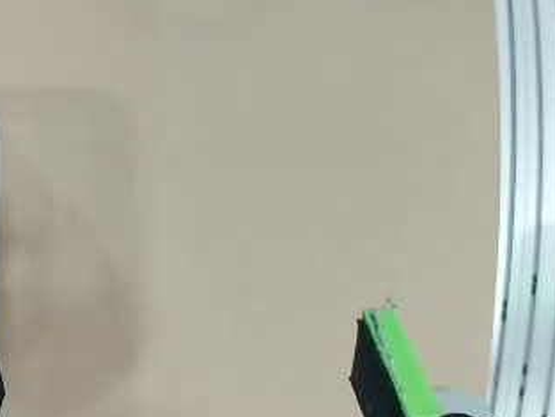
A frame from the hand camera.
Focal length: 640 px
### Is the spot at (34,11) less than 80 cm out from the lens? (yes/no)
Yes.

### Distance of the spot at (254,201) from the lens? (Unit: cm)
About 46 cm.

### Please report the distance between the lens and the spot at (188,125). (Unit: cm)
About 47 cm.

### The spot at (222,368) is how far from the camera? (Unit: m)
About 0.45 m.

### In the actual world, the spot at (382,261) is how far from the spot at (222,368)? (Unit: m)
About 0.14 m.

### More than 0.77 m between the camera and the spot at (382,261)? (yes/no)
No.

